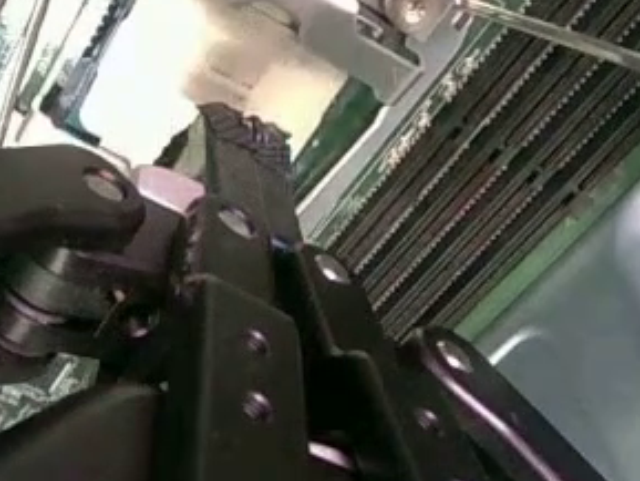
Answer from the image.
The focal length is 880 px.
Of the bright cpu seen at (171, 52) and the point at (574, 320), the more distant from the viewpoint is the point at (574, 320).
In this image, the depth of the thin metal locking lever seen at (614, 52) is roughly 17.8cm.
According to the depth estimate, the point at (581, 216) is 20.4cm from the camera.
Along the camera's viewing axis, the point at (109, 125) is 17.2cm out.
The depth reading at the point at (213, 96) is 17.0cm.
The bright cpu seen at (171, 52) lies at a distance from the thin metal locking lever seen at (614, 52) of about 8.5cm.
